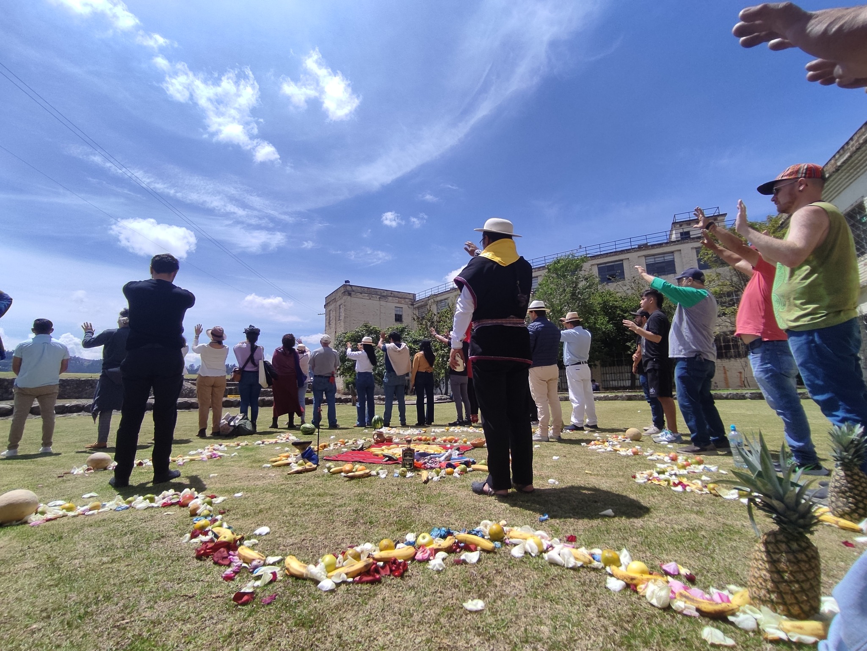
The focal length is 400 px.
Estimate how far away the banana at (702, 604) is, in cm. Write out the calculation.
Edge pixels: (675, 596), (736, 611)
Real size ≈ 25.0 cm
Size in the image = √((736 − 675)² + (611 − 596)²) = 63 px
Distance from the camera = focal length × real size / size in the image = 400 × 25.0 / 63 = 158.7 cm
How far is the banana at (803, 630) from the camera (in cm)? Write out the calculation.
Edge pixels: (779, 623), (827, 631)
Real size ≈ 17.6 cm
Size in the image = √((827 − 779)² + (631 − 623)²) = 49 px
Distance from the camera = focal length × real size / size in the image = 400 × 17.6 / 49 = 143.7 cm
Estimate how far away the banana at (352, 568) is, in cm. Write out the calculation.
Edge pixels: (327, 576), (373, 562)
Real size ≈ 23.7 cm
Size in the image = √((373 − 327)² + (576 − 562)²) = 48 px
Distance from the camera = focal length × real size / size in the image = 400 × 23.7 / 48 = 197.5 cm
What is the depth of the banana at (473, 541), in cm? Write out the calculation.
Edge pixels: (455, 534), (495, 549)
Real size ≈ 24.8 cm
Size in the image = √((495 − 455)² + (549 − 534)²) = 43 px
Distance from the camera = focal length × real size / size in the image = 400 × 24.8 / 43 = 230.7 cm
